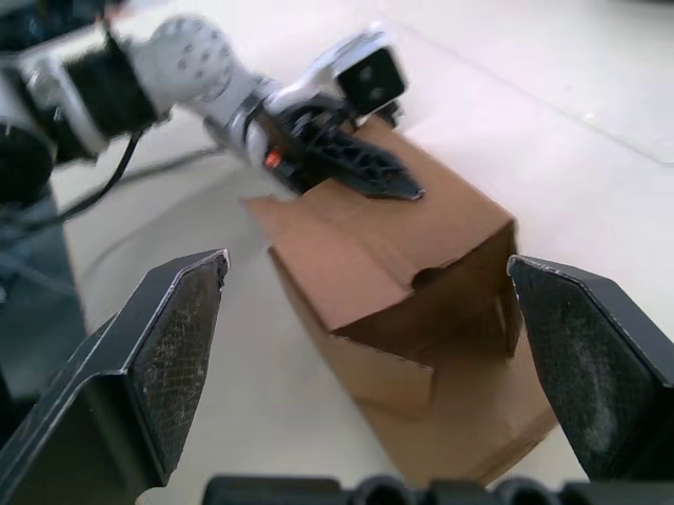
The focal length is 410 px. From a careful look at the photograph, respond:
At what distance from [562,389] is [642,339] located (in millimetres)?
21

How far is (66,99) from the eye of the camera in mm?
246

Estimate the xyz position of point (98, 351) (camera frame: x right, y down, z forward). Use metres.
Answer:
(-0.036, 0.015, 0.061)

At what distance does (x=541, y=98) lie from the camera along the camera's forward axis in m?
0.333

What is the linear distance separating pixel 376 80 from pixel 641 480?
23.7 cm

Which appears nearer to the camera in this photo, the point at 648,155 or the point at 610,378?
the point at 610,378

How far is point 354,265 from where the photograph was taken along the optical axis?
0.174 m

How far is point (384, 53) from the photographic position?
246mm

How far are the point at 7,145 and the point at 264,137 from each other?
144mm

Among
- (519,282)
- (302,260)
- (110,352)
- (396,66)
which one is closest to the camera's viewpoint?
(110,352)

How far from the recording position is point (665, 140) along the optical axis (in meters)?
0.287

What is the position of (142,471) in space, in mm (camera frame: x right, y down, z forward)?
(-32, 37, 67)

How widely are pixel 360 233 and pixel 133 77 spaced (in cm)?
18.3

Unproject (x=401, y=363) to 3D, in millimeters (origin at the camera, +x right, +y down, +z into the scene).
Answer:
(25, 44, 159)

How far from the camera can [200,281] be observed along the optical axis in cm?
8.3

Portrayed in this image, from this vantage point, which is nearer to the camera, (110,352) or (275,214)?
(110,352)

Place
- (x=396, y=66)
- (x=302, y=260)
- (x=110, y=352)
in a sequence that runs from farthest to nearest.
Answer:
(x=396, y=66)
(x=302, y=260)
(x=110, y=352)

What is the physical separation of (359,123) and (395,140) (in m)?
0.036

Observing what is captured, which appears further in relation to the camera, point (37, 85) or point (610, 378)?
point (37, 85)

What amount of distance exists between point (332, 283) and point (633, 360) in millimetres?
115

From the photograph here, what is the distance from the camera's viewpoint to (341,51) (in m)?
0.251

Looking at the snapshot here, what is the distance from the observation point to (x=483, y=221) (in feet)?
0.559

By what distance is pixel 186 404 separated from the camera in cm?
7.6
